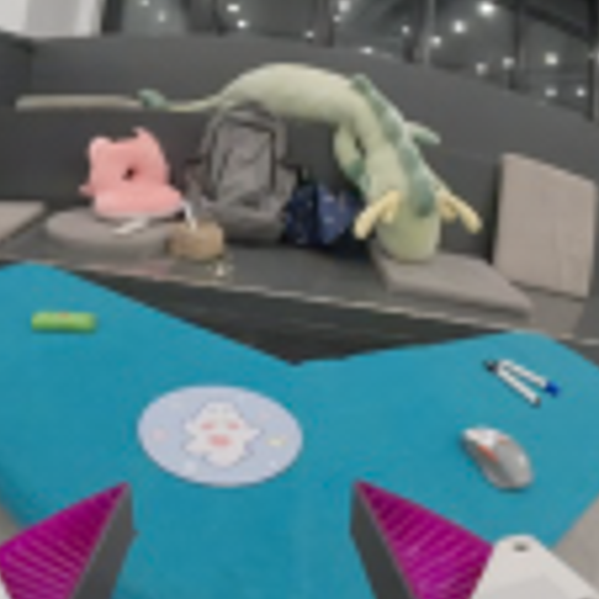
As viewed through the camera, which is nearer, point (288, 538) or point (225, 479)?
point (288, 538)

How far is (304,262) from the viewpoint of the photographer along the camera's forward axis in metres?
1.358

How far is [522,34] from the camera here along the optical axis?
267.2cm

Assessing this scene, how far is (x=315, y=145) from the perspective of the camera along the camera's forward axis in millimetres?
1513

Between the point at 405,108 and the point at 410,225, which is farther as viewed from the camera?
the point at 405,108

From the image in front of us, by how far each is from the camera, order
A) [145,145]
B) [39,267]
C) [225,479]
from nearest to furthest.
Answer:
[225,479] < [39,267] < [145,145]

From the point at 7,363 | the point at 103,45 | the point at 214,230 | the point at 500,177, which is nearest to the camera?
the point at 7,363

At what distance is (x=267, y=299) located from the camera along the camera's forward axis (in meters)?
1.071

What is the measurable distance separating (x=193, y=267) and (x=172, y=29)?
7.769 feet

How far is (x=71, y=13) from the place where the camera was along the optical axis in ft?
7.344

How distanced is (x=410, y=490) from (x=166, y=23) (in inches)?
124.15

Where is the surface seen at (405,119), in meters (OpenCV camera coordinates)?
(0.512, -0.839, 2.023)

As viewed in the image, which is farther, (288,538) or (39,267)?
(39,267)

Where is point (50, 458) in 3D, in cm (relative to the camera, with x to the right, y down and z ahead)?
(-26.8, 17.4, 43.3)

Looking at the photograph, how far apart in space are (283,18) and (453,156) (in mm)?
1872

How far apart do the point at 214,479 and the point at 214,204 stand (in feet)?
3.399

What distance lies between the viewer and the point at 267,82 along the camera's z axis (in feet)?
5.195

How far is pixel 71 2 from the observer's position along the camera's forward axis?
7.155 ft

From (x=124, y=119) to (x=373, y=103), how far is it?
2.795 ft

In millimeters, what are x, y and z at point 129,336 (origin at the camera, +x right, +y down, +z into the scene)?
(-284, 62, 745)

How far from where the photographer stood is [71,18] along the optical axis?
2.269 meters

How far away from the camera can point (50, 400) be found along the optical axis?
20.90 inches

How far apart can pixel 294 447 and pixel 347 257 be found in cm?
101.6
